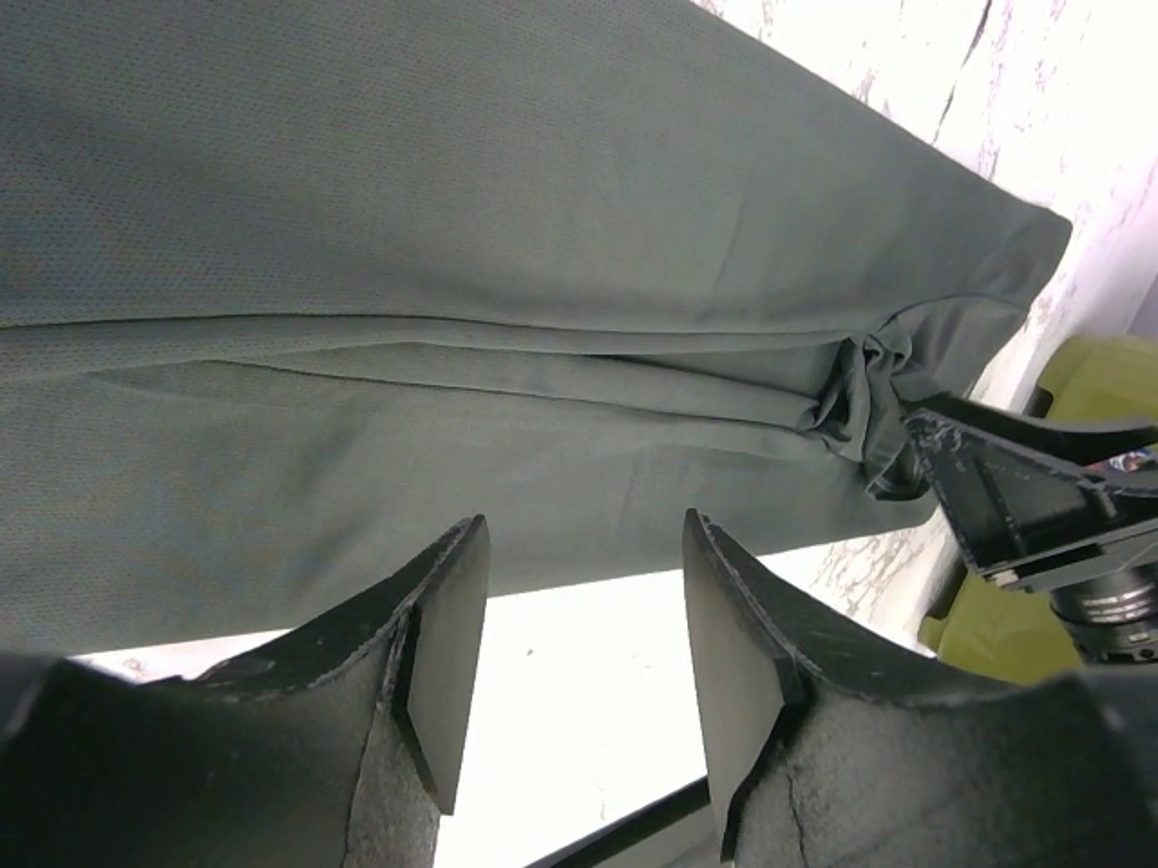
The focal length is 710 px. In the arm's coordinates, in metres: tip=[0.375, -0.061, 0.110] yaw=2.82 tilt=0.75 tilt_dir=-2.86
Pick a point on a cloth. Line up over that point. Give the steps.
Cloth: pixel (364, 272)
Spot straight below the gripper: (394, 383)
Offset right in the picture ~ -0.003 m
Offset up in the picture ~ 0.034 m
Picture right, in the arm's axes = (cos(yaw), sin(yaw)) = (cos(2.82), sin(2.82)) = (-0.949, 0.316)
Picture up, in the arm's axes = (-sin(yaw), cos(yaw)) = (-0.316, -0.949)
Move = offset right * picture right + offset up * picture up = -0.003 * (-0.949, 0.316) + 0.034 * (-0.316, -0.949) = (-0.008, -0.033) m
New position = tip + move = (0.375, -0.061) + (-0.008, -0.033) = (0.367, -0.094) m
Length of the move = sqrt((-0.008)**2 + (-0.033)**2) = 0.034 m
Lined up before the move (within 0.02 m)? 0.034 >= 0.02, so no
